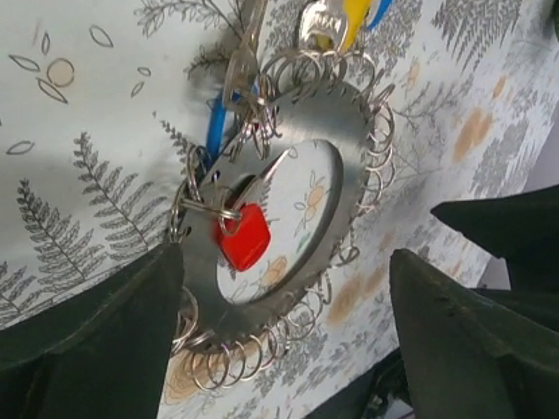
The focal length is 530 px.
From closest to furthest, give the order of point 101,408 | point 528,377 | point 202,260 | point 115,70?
1. point 528,377
2. point 101,408
3. point 115,70
4. point 202,260

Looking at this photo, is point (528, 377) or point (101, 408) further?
point (101, 408)

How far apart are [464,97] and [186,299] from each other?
266mm

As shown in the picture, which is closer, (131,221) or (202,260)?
(131,221)

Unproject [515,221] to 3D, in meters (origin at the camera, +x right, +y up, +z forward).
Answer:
(0.154, -0.008, 0.341)

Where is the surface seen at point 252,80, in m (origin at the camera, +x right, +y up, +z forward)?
(-0.010, 0.046, 0.186)

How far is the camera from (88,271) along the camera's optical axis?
0.170m

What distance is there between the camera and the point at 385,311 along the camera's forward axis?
1.528ft

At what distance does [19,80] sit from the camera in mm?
125

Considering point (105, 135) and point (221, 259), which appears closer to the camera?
point (105, 135)

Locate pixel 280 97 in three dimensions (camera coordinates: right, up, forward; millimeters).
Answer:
(1, 43, 202)

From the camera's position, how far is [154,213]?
181mm

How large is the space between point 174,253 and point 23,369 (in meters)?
0.081

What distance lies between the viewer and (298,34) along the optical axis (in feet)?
0.650

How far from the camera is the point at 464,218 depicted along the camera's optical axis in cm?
34.6

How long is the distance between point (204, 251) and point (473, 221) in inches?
8.21

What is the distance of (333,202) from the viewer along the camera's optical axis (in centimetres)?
28.5

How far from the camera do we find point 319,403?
1.410 feet

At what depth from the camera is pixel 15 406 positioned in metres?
0.062

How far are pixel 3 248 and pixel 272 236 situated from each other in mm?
130

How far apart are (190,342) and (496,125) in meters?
0.371

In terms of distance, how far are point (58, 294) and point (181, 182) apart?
0.175ft

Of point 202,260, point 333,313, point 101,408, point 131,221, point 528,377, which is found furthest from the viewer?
point 333,313
